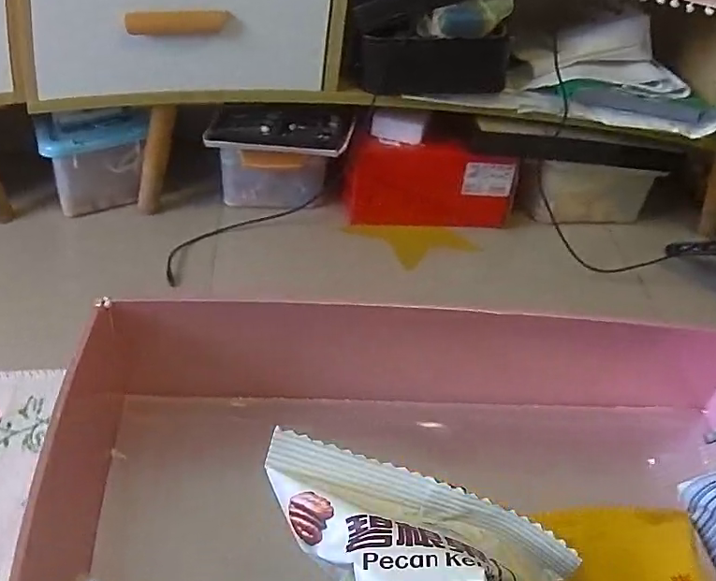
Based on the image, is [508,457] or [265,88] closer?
[508,457]

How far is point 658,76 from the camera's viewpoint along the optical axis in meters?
0.894

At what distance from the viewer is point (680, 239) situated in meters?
1.046

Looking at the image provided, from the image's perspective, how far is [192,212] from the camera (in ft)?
3.210

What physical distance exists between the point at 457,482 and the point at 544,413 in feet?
0.171

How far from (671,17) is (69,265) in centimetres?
92.0

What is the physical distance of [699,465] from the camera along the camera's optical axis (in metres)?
0.250

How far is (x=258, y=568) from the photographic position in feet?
0.653

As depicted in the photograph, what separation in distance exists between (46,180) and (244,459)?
0.898 meters

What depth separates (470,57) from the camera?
836 millimetres

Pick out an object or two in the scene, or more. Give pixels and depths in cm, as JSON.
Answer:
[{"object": "pink box", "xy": [418, 351], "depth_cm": 24.9}]

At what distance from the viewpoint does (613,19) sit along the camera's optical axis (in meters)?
0.896

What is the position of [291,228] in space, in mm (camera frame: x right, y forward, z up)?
(-91, 959, 86)

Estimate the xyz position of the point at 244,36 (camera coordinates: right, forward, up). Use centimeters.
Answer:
(-13.8, 80.3, 31.1)

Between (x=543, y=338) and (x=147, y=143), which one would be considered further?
(x=147, y=143)

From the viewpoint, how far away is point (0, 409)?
0.807 feet

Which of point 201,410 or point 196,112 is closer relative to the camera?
point 201,410

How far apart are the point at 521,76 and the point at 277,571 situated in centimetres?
81.3
